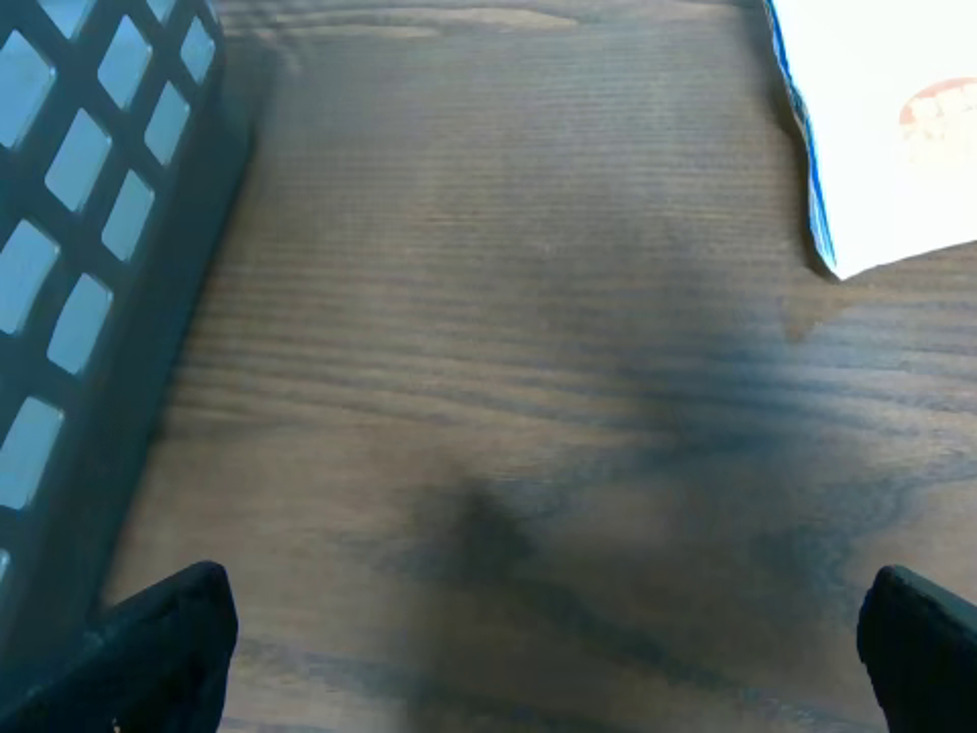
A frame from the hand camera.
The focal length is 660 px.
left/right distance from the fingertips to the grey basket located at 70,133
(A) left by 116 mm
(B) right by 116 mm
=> (A)
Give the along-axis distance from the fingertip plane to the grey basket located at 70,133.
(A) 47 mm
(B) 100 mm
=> (B)
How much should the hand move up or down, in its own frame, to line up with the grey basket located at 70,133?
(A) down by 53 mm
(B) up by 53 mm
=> (B)
